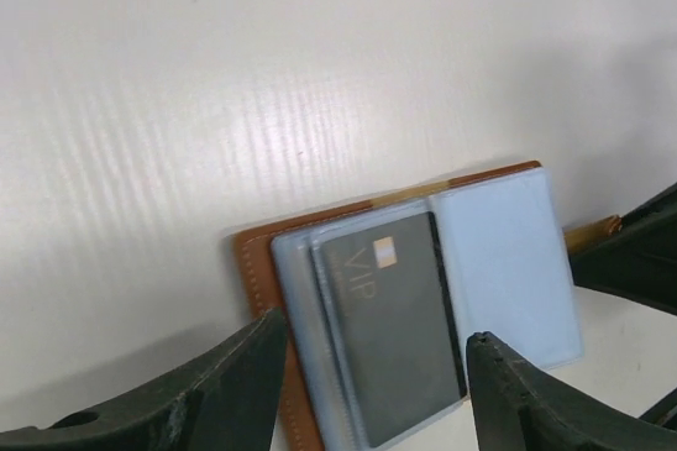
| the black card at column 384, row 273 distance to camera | 7.5 in |
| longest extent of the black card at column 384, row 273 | 3.3 in |
